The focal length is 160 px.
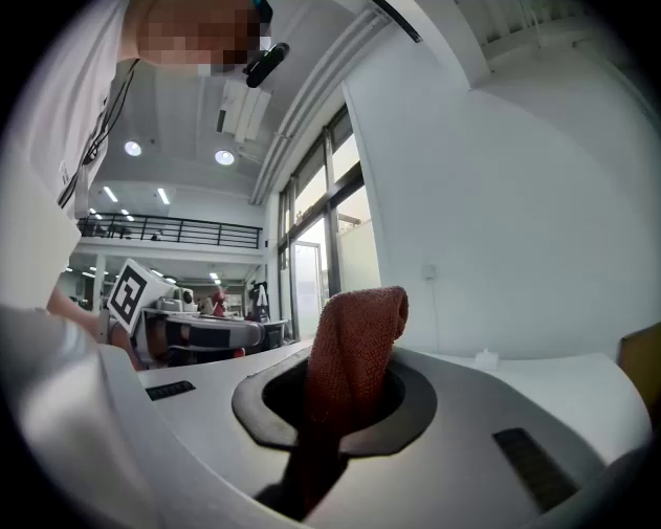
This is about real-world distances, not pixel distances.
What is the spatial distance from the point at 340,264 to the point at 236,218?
4.521 m

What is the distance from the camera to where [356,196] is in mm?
2008

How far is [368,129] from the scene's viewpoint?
1.289 metres

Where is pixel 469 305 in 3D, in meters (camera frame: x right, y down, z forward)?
(0.706, 0.211, 0.631)

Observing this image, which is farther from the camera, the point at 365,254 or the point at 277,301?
the point at 277,301

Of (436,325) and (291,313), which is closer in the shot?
(436,325)

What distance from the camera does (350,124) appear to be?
223.9 centimetres

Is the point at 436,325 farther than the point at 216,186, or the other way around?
the point at 216,186

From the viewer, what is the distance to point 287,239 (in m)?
3.609

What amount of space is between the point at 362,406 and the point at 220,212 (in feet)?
19.549

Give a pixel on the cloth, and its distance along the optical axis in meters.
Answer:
(352,362), 0.067 meters

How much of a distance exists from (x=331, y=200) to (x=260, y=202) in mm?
4183

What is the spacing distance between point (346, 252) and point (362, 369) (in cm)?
193.9

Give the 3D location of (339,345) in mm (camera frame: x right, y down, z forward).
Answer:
(4, 39, 72)

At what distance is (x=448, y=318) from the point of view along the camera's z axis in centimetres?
71.5

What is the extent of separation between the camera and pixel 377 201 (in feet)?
3.875

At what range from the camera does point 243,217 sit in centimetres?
490.0

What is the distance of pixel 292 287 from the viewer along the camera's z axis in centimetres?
319.5
